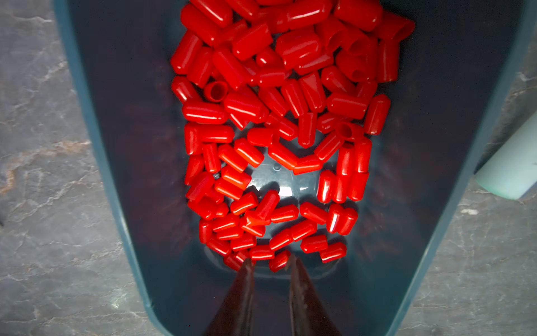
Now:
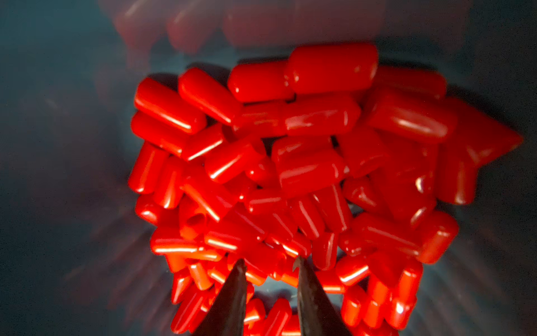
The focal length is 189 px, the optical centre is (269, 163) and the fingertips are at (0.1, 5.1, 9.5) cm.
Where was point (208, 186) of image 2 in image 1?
[232, 60]
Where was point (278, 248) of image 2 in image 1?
[275, 127]
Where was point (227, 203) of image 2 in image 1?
[243, 77]
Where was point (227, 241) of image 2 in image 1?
[241, 111]
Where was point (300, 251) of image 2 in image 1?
[289, 132]
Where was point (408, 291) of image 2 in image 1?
[362, 162]
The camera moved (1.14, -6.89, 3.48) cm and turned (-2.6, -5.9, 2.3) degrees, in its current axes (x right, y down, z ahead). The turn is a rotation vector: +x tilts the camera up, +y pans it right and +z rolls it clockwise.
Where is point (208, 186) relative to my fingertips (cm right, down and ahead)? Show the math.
Same point in image 1: (232, 60)
Lens distortion: small, but non-square pixels can throw off triangulation
Depth: about 7.6 cm
Right of the camera = (x - centre x) * depth / focal length = (208 - 269) * 7.6 / 189 = -2.5 cm
Down from the camera = (y - centre y) * depth / focal length = (186 - 163) * 7.6 / 189 = 0.9 cm
Offset = (right, down, depth) - fingertips = (-2.5, 0.9, 7.6) - (0.1, 5.1, 9.5) = (-2.6, -4.2, -1.9) cm
Would the fingertips close on that exact spot? no
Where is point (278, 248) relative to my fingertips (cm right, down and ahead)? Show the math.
Same point in image 1: (275, 127)
Lens distortion: small
With the camera's turn undone = (275, 127) rotated by (2.6, 5.9, -2.3) degrees = (293, 117)
Parallax in y = 117 - 248 = -131 px
Pixels from centre = 117 - 163 = -46 px
Depth = (focal length * move down - pixels from centre * move ahead) / parallax = (189 * (-6.89) - (-46) * 3.48) / (-131) = (-1302.21 - (-160.08)) / (-131) = -1142.13 / (-131) = 8.7 cm
Right of the camera: about 0.4 cm
Down from the camera: about 3.6 cm
Offset = (right, down, depth) - fingertips = (0.4, 3.6, 8.7) - (0.1, 5.1, 9.5) = (0.3, -1.5, -0.8) cm
Would the fingertips close on that exact spot? maybe
